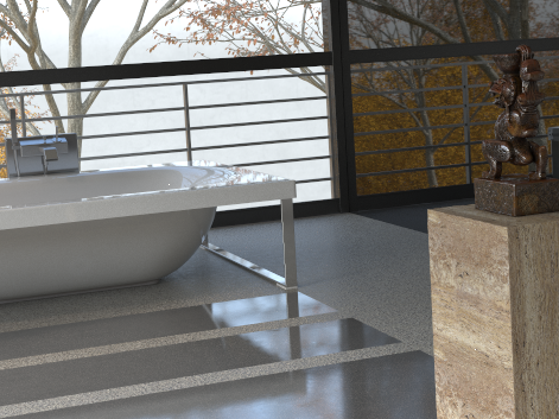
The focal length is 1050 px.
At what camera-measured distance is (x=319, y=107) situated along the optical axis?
9.03 m

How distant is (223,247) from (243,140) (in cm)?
267

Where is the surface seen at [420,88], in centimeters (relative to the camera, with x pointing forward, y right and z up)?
(605, 80, 69)

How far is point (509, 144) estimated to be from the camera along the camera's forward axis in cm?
242

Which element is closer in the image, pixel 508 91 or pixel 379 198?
pixel 508 91

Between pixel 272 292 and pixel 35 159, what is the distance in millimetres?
1719

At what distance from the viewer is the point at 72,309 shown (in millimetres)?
4724

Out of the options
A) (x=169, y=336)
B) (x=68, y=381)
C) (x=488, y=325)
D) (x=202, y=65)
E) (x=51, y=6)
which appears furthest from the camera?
(x=51, y=6)

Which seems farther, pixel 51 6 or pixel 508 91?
pixel 51 6

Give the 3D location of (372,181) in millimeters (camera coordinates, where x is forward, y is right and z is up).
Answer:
(6745, 585, 184)

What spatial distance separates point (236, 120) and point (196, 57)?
2.02 feet

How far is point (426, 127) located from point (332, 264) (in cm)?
111

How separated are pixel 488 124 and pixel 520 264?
329 cm

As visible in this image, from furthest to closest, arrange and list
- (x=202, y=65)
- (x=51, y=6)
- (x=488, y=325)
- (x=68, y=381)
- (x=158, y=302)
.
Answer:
(x=51, y=6), (x=202, y=65), (x=158, y=302), (x=68, y=381), (x=488, y=325)

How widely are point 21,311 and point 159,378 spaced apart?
4.31ft

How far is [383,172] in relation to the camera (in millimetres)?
6582

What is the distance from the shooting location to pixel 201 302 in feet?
15.6

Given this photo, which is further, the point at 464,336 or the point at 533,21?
the point at 533,21

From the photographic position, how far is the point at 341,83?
275 inches

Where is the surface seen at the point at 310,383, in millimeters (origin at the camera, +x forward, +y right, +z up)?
(3521, 99, -571)

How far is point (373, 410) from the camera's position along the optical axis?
3.25 m

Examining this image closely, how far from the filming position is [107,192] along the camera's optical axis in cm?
567

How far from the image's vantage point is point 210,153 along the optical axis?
333 inches
